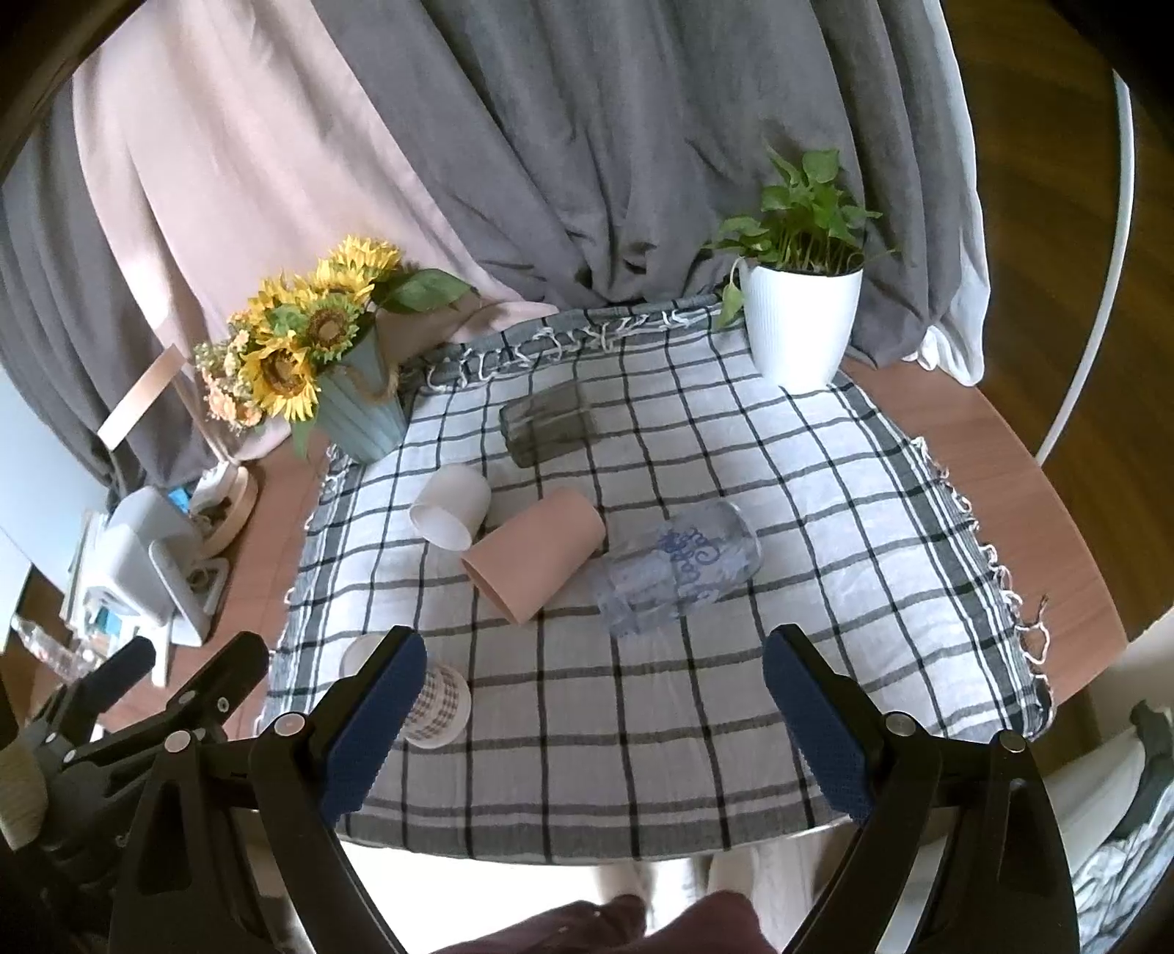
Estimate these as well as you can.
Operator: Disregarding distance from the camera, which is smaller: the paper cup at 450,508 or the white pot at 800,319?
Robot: The paper cup
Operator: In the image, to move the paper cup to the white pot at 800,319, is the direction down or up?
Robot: Up
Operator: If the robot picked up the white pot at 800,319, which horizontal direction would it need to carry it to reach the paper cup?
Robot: Left
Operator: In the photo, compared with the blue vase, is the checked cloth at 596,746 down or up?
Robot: Down
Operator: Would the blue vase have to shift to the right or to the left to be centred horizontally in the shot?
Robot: Right
